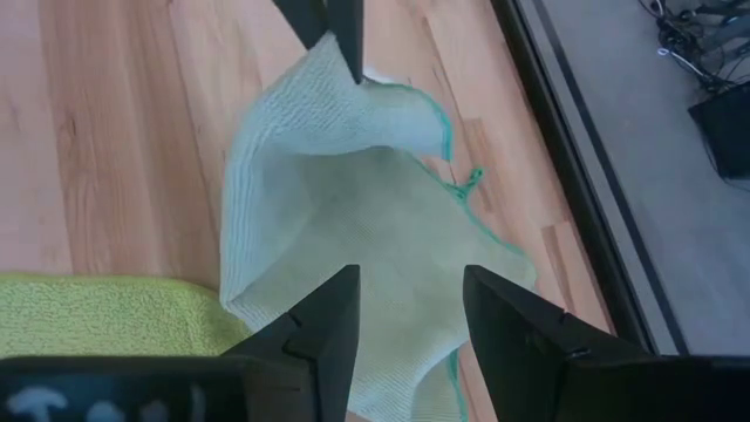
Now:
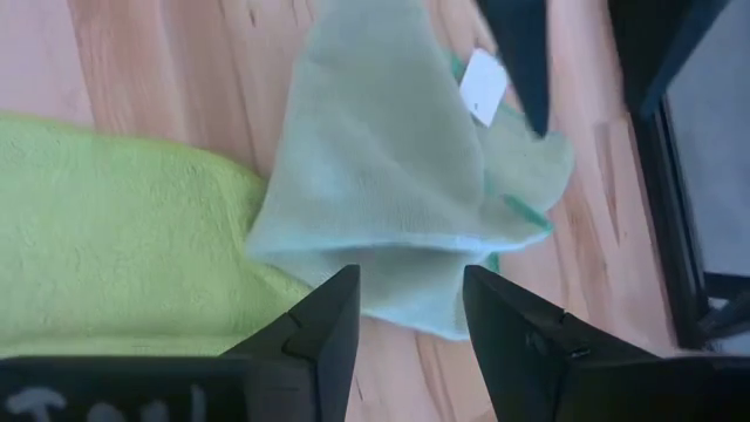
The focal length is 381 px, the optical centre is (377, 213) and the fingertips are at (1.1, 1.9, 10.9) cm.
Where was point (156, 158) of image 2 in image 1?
[112, 293]
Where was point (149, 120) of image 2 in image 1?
[125, 262]
